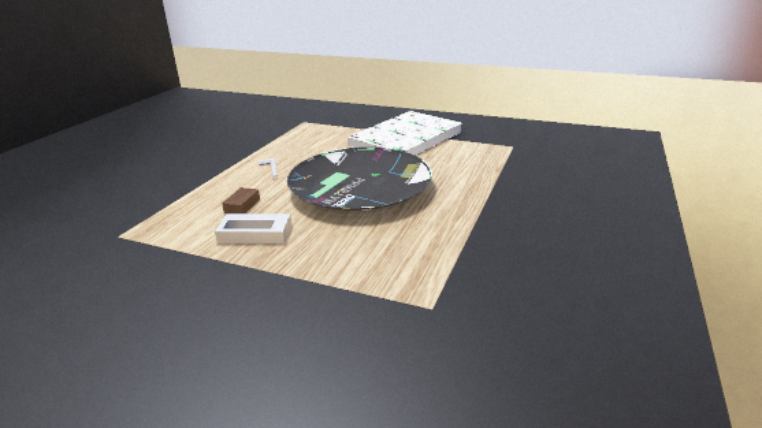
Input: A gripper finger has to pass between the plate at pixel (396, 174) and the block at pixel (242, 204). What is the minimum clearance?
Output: approx. 44 mm
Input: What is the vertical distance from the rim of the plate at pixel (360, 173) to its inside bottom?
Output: approx. 21 mm
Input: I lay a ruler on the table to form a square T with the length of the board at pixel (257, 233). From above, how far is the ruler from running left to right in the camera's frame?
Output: approx. 86°
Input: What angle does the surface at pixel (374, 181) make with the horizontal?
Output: approx. 0°
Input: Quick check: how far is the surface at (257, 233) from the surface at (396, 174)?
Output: approx. 271 mm
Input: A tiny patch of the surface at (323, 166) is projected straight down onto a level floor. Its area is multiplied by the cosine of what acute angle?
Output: approx. 27°
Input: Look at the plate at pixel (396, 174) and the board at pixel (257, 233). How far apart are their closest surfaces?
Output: approx. 33 mm
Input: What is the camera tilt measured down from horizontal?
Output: approx. 29°
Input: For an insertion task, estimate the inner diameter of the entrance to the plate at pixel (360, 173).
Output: approx. 222 mm
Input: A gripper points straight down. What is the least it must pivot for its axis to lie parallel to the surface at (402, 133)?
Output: approx. 90°
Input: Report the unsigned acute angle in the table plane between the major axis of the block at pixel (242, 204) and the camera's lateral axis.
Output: approx. 73°
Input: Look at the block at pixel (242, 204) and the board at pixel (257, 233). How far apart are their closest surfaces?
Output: approx. 27 mm
